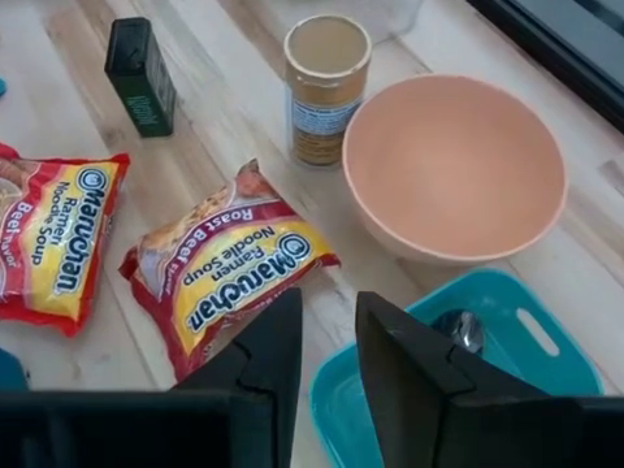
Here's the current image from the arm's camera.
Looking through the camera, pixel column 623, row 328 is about 32.0 cm away.
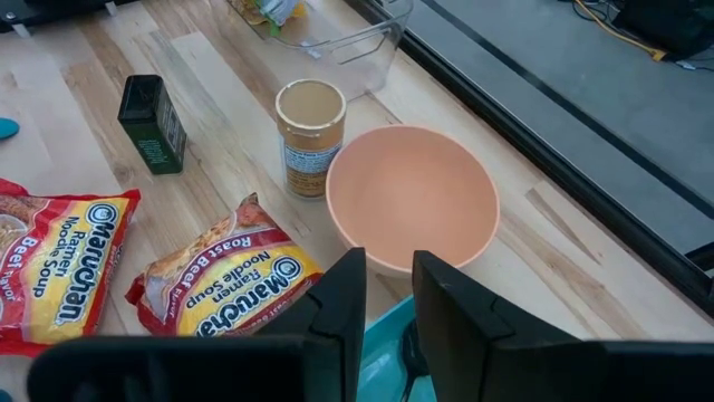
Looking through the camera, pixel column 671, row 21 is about 210.3 cm away.
